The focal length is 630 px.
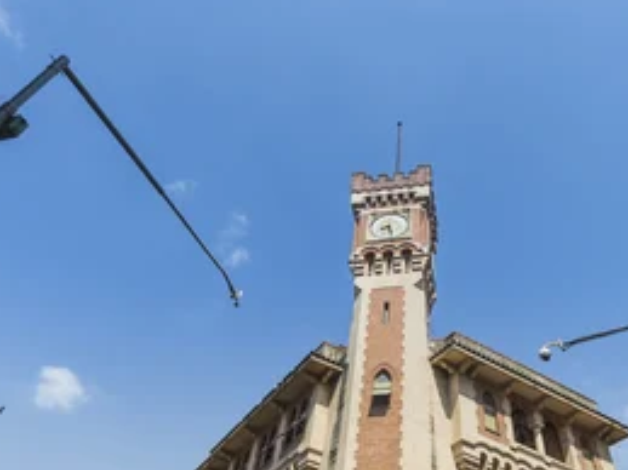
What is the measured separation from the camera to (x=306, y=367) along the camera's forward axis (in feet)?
93.4

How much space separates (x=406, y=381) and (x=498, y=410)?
201 inches

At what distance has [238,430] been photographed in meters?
33.0

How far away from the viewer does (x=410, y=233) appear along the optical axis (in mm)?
32143

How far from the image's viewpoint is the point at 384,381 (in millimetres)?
25780

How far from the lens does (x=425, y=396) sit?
82.6 feet

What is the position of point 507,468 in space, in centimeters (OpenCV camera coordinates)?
(799, 953, 2415)

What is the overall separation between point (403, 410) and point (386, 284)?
24.7 ft

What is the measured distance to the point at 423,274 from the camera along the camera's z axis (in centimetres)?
3026

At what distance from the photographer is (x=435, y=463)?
75.6 feet

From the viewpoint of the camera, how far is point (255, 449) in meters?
32.2

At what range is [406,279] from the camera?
30.1 m

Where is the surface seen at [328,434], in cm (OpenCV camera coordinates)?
(78, 855, 2617)

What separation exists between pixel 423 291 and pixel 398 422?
7.82 meters

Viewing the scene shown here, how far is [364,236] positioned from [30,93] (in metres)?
24.7

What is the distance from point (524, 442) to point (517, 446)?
2120 millimetres

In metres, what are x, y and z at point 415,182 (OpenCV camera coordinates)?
(5.83, -2.78, 34.36)

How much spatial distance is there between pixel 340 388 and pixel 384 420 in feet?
11.9
